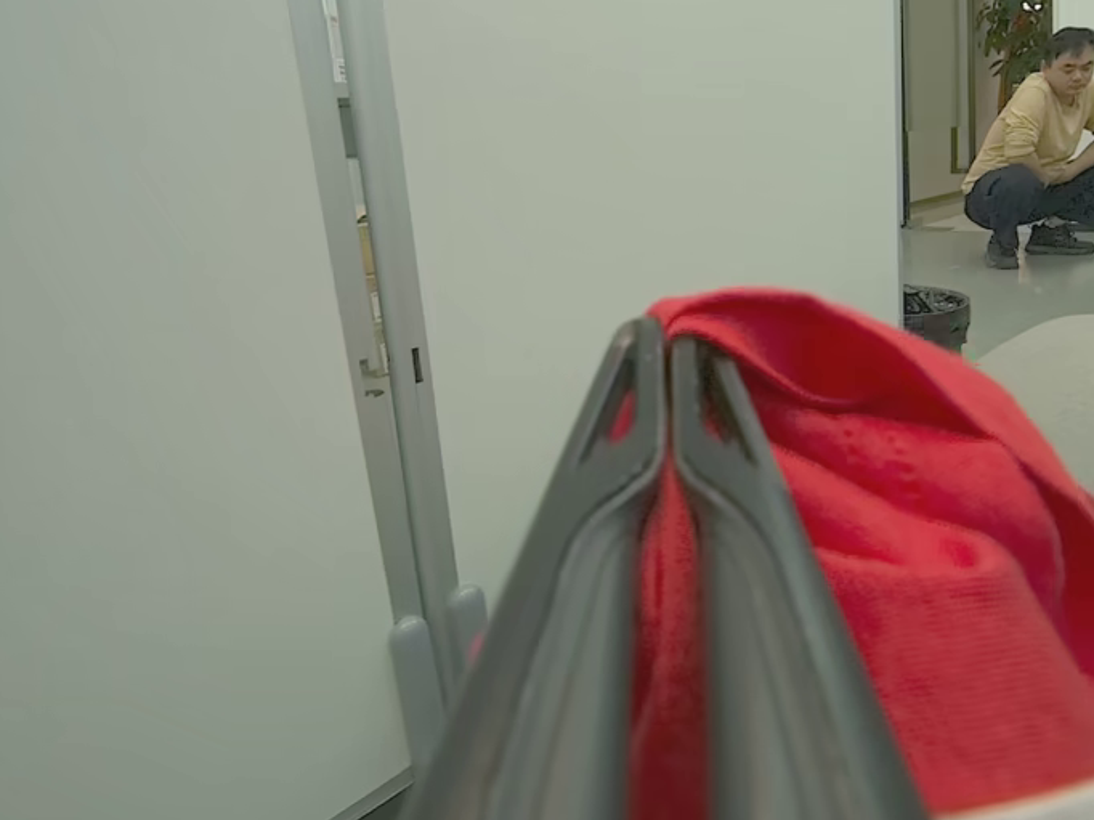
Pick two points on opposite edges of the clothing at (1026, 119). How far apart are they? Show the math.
Real size ~ 32.7 cm
Edges: (1014, 91), (1046, 165)
Apparent size = sqrt((1046 - 1014)**2 + (165 - 91)**2) = 81 px
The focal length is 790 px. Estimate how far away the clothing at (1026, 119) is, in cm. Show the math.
Distance from the camera = focal length * real size / apparent size = 790 * 32.7 / 81 = 318.9 cm
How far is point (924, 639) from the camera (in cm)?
7.2
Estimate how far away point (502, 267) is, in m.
0.83
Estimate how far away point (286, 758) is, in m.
0.69
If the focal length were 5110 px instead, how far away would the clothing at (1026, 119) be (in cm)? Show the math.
Distance from the camera = focal length * real size / apparent size = 5110 * 32.7 / 81 = 2062.9 cm
